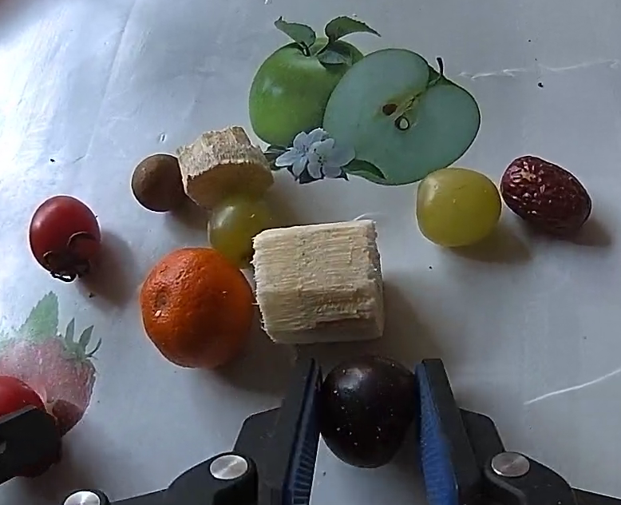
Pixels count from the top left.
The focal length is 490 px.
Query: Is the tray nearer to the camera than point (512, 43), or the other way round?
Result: I don't see any tray in this image.
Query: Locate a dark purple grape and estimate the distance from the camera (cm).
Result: (369, 428), 11.3 centimeters
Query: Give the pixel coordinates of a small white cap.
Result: I don't see the small white cap anywhere in the frame.
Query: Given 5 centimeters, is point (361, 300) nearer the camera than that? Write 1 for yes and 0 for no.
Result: 0
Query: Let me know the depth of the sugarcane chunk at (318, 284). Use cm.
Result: 12.6 centimeters
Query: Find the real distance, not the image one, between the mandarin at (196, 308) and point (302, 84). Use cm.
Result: 10.5 centimeters
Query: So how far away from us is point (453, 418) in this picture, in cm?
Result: 9.5 centimeters
